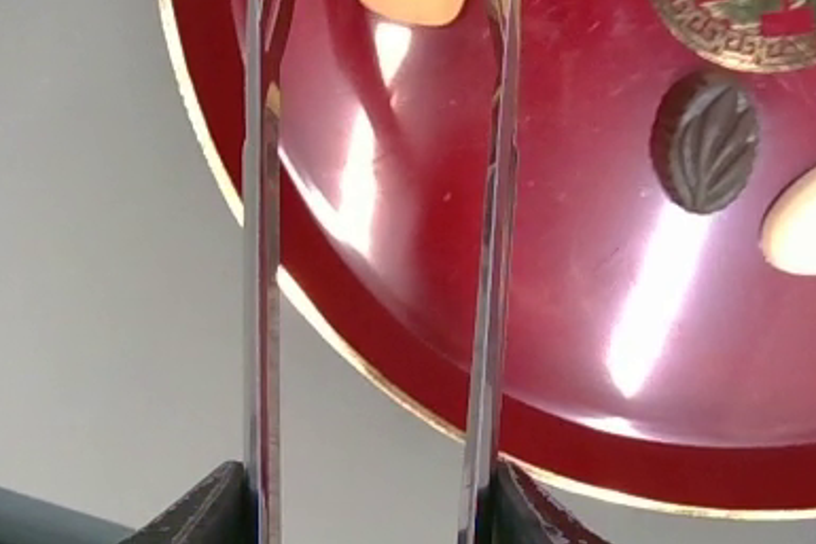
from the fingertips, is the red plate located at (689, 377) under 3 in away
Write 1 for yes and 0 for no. 0
